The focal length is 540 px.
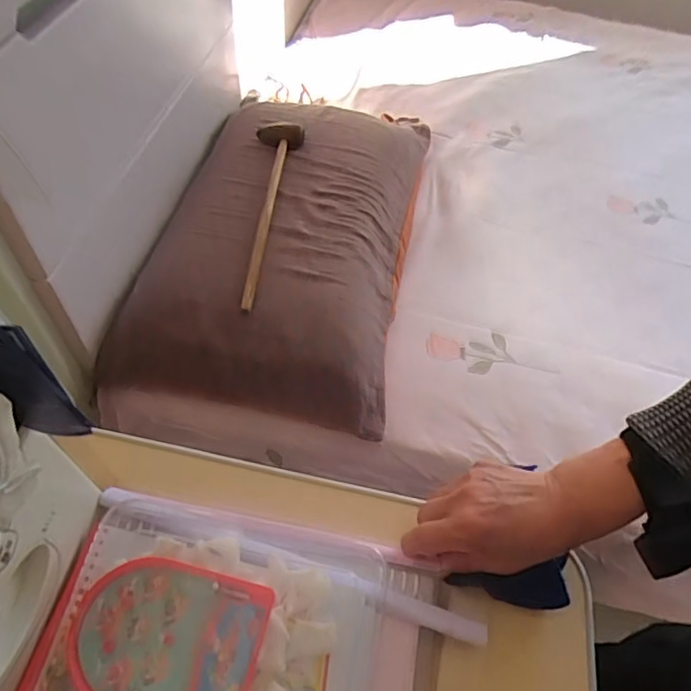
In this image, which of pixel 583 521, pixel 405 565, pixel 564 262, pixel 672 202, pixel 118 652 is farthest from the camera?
pixel 672 202

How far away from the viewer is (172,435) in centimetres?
76.4

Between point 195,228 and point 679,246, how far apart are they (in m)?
0.89

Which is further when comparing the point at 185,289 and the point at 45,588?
the point at 185,289

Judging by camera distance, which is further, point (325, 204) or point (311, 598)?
point (325, 204)

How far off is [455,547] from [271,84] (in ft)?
3.69

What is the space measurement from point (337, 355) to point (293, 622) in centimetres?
37.5

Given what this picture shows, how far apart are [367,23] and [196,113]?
66.2cm

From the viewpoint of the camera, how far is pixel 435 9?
1.35 m

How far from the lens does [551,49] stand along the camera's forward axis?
1.39 m

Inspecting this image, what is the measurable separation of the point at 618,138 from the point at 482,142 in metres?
0.34

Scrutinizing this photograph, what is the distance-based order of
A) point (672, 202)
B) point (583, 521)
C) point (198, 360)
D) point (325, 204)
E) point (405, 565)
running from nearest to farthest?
point (583, 521), point (405, 565), point (198, 360), point (325, 204), point (672, 202)

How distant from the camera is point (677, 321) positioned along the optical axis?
92.2cm

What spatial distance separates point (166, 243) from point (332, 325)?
0.907 ft

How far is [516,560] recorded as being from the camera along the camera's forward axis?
385 millimetres

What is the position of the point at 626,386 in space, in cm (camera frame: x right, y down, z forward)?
(43.3, 6.3, 83.5)

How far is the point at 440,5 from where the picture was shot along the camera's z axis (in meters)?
1.35

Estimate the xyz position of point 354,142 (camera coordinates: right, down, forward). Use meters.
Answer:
(0.015, -0.353, 0.941)

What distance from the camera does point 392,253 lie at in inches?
35.45

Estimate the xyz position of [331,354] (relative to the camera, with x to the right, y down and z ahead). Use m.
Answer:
(-0.018, 0.011, 0.703)

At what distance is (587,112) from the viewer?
1.32 m

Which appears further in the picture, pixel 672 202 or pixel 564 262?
pixel 672 202

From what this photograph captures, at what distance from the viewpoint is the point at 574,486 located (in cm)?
38.1
